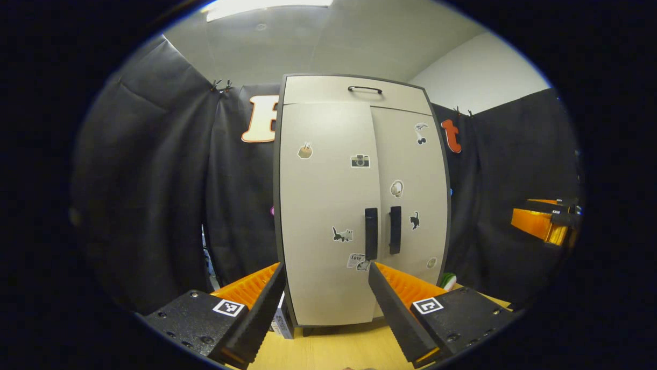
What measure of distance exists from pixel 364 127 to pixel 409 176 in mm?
207

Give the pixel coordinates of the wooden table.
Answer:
(332, 351)

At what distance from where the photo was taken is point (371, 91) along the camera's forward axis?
1.588 ft

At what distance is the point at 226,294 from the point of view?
0.075 m

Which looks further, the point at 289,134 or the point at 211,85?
the point at 211,85

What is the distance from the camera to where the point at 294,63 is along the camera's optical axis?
1.594 m

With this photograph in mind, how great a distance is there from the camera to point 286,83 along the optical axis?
1.497 ft

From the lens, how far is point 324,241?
39.2 centimetres

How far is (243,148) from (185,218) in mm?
443

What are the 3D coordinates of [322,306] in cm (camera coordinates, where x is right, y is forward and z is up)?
(-1.6, 36.9, -38.4)

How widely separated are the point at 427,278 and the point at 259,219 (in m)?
0.736

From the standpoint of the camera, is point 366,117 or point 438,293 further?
point 366,117

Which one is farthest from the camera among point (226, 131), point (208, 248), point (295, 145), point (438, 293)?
point (226, 131)

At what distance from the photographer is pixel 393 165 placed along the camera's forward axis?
18.36 inches

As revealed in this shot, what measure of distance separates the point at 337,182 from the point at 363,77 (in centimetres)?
45.0

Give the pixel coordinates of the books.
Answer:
(281, 322)

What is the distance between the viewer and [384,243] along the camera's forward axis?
439 mm

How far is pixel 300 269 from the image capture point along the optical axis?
376 mm

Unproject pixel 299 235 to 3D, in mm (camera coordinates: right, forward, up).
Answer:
(-69, 387, -134)

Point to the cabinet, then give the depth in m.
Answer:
(326, 208), 0.403 m
